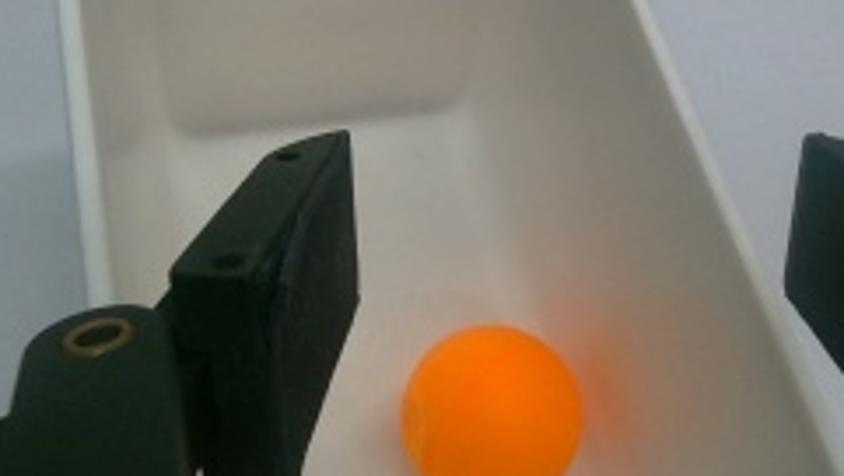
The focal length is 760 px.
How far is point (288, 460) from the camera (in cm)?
7.5
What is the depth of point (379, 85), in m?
0.218
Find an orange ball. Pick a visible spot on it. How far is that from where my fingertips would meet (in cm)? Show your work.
Where the fingertips would meet: pixel (566, 221), depth ~ 11.2 cm
Orange ball: pixel (495, 418), depth ~ 16.5 cm
Forward = object depth - fingertip depth = 16.5 - 11.2 = 5.3 cm
Right of the fingertips ~ -1.0 cm
Down from the fingertips ~ 4.6 cm
Total distance = sqrt(forward**2 + right**2 + down**2) = sqrt(5.3**2 + (-1.0)**2 + 4.6**2) = 7.1 cm
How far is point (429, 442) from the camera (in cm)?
16.8
